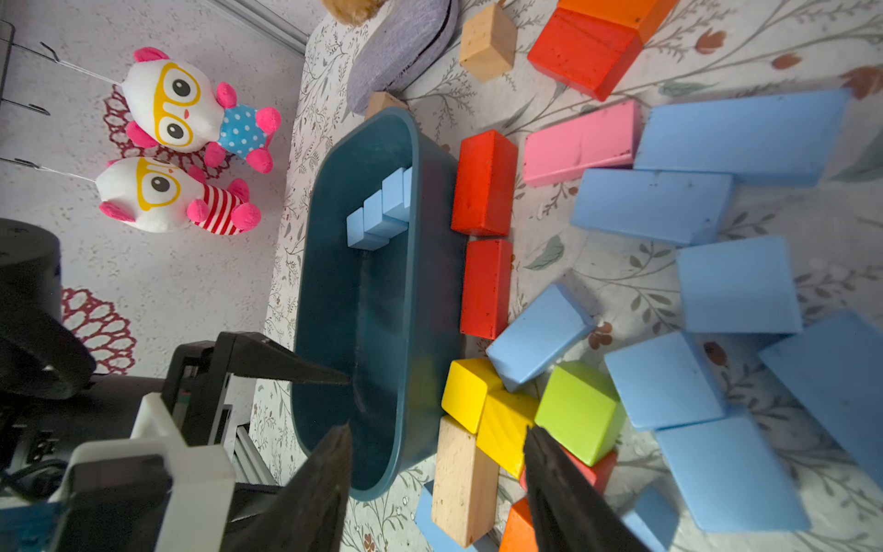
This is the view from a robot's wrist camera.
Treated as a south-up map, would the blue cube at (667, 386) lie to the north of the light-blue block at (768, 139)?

yes

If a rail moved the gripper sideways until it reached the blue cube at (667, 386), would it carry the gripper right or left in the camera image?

right

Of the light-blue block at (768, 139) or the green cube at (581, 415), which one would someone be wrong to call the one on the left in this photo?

the light-blue block

